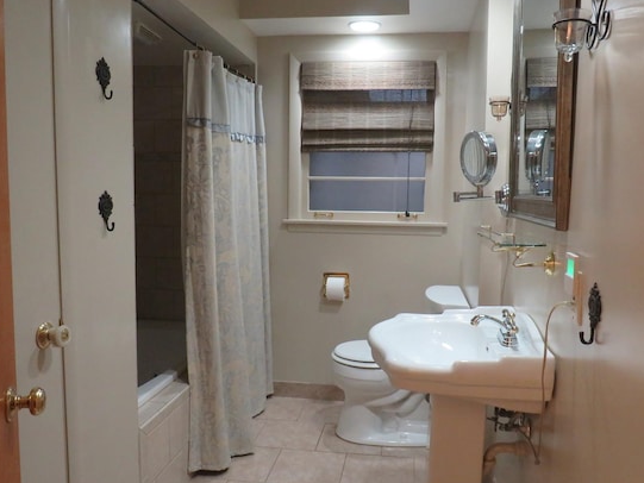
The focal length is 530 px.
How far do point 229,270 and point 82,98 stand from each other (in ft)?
4.03

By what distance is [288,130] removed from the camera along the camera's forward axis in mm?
3397

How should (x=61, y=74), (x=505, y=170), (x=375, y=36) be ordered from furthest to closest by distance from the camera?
(x=375, y=36) → (x=505, y=170) → (x=61, y=74)

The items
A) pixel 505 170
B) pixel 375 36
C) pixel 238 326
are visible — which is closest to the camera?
pixel 505 170

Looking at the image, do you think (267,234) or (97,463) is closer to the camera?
(97,463)

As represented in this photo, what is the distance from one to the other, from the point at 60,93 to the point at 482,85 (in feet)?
5.92

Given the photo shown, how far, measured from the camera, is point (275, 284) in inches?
138

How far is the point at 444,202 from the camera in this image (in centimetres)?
329

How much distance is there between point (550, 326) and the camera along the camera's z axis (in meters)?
1.51

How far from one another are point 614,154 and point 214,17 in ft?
7.10

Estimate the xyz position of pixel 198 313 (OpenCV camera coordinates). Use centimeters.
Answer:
(-58, 34, 251)

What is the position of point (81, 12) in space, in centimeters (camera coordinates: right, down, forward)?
(-70, -67, 158)

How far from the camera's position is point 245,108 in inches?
117

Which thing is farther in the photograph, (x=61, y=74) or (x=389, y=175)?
(x=389, y=175)

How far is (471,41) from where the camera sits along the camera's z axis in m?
3.00

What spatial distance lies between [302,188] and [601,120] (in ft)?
7.93

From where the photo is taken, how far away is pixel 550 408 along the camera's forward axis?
1.48 metres

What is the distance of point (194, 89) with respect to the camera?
2478mm

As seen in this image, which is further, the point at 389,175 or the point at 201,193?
the point at 389,175

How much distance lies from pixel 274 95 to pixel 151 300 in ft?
5.32

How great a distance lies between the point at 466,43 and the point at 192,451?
8.86 feet

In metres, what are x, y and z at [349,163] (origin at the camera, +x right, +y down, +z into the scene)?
(0.18, -0.50, 3.41)

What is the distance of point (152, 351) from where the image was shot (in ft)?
11.5
